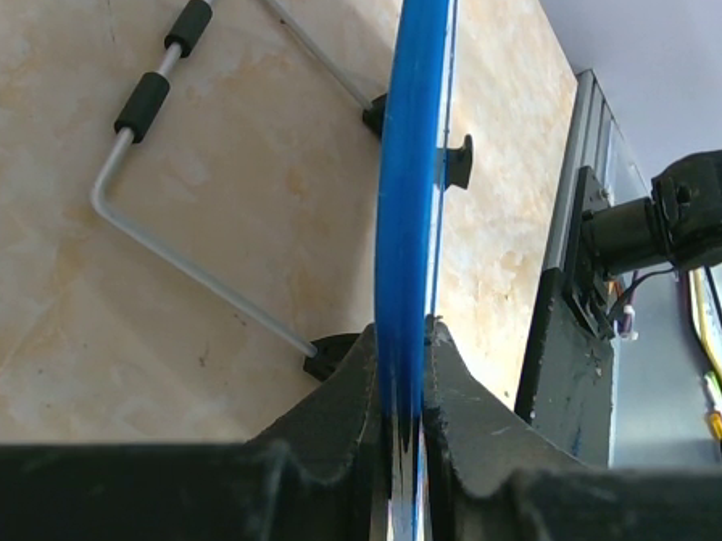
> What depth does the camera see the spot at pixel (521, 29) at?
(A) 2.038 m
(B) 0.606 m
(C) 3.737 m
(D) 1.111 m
B
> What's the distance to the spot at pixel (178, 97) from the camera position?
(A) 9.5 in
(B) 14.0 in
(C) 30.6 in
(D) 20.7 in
A
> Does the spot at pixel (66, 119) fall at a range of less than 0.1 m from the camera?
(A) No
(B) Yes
A
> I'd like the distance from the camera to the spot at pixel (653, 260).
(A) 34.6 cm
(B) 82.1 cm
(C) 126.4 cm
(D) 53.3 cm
D
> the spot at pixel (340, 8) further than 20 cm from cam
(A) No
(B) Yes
B
